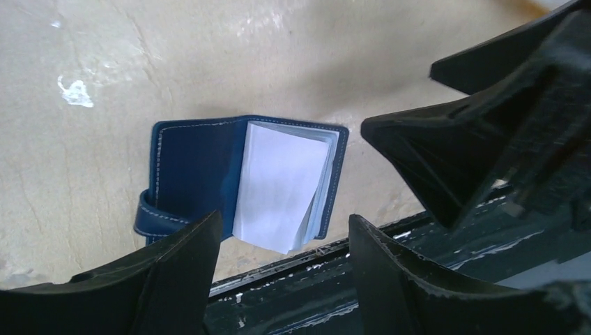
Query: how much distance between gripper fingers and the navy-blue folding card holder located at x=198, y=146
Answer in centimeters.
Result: The separation between the fingertips and the navy-blue folding card holder located at x=198, y=146 measures 7.5 cm.
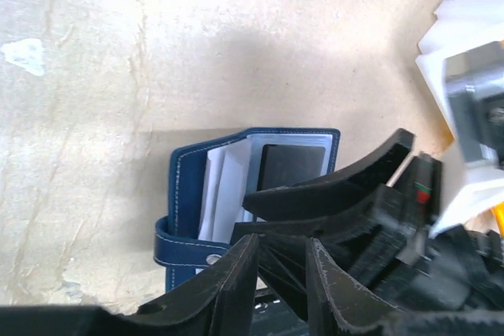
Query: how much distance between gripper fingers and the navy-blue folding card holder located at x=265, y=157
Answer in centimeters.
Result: The separation between the fingertips and the navy-blue folding card holder located at x=265, y=157 measures 10.7 cm.
